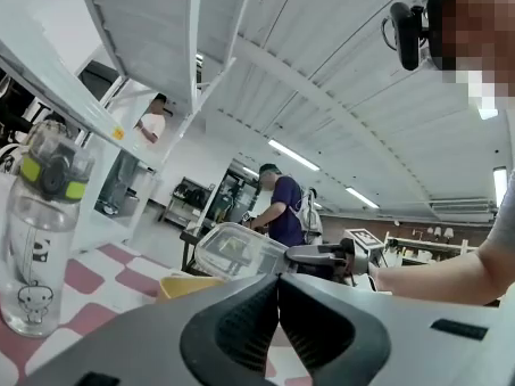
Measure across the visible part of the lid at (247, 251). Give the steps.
Physical span ≈ 15.4 cm
Edge pixels: (194, 251), (284, 251)
Apparent span = 284 − 194 = 90 px
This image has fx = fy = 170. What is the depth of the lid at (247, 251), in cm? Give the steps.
Distance = focal length × physical span ÷ apparent span = 170 × 15.4 ÷ 90 = 29.1 cm
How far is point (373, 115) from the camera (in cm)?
219.0
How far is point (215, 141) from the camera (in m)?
4.62
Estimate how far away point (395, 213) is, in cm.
436.6
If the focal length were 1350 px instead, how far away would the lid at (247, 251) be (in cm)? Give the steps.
Distance = focal length × physical span ÷ apparent span = 1350 × 15.4 ÷ 90 = 231.0 cm
